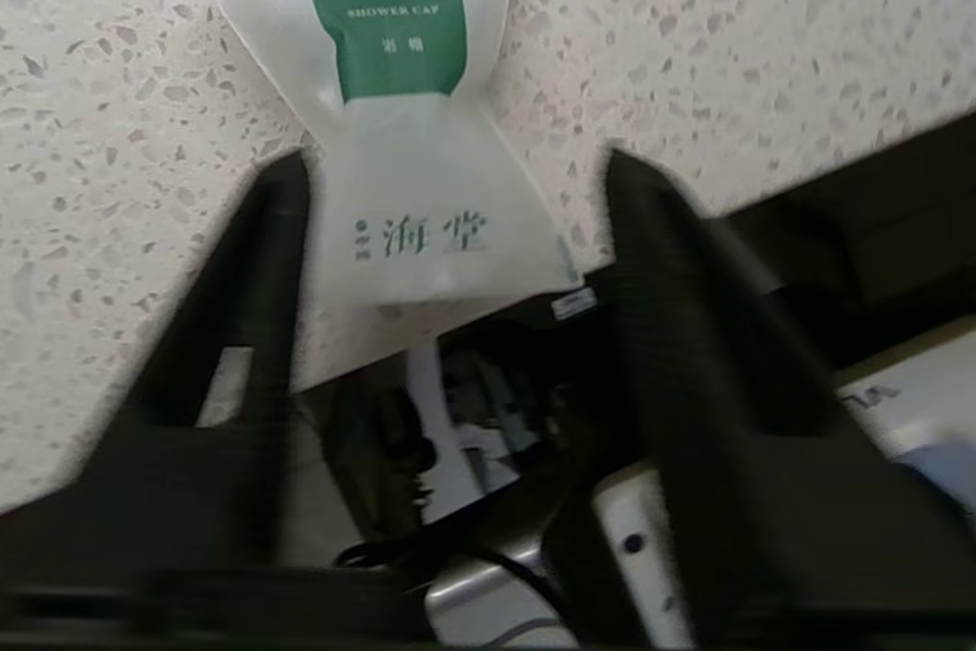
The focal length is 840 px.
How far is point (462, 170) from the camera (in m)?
0.154
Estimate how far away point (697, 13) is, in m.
0.189
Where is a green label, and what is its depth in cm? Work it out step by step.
Pixel: (394, 18)
Edges: (334, 40), (465, 31)
Span in pixels = √((465 - 334)² + (40 - 31)²) = 131 px
Actual span ≈ 2.6 cm
Distance = focal length · actual span / span in pixels = 840 · 2.6 / 131 = 16.7 cm
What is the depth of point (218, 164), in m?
0.188
